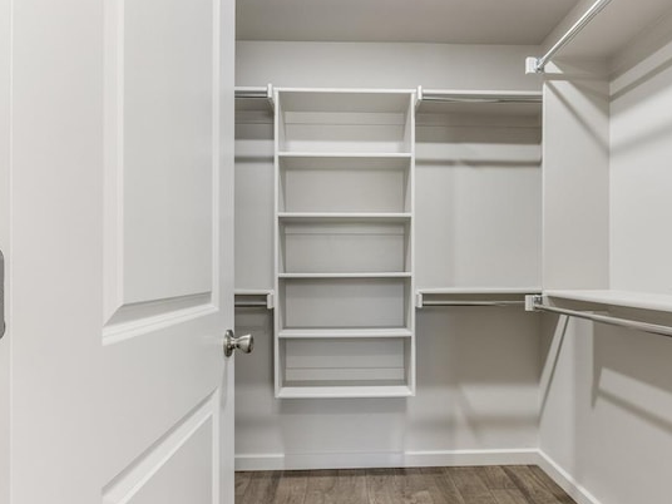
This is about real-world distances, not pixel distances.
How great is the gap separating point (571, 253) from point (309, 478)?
1.63 meters

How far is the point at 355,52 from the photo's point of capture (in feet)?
7.58

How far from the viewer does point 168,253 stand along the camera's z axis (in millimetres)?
624

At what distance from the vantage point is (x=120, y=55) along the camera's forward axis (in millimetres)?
511

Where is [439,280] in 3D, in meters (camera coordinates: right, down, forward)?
(0.55, 0.15, 2.32)

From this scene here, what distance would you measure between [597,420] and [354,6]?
2.10 m

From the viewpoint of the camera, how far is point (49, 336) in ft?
1.31

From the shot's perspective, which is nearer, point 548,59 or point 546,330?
point 548,59

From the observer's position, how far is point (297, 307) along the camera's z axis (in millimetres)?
2296

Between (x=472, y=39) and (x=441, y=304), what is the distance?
1379 millimetres

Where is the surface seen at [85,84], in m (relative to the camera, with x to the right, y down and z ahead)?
(-0.26, -0.17, 0.46)

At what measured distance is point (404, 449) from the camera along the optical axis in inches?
90.7

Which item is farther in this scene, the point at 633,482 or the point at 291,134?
the point at 291,134

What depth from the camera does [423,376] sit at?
2.33m

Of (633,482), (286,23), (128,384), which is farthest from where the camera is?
(286,23)

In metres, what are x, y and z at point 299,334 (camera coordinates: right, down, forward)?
(-0.17, 0.39, 2.05)

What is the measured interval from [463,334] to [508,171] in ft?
2.97

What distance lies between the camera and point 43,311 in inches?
15.6

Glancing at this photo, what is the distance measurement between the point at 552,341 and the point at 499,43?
5.15 ft

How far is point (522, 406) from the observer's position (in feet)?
7.68

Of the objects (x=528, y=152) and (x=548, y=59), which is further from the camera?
(x=528, y=152)

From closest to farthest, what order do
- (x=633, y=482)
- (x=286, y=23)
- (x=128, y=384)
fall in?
(x=128, y=384)
(x=633, y=482)
(x=286, y=23)

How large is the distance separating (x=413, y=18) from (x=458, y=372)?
1.80 m
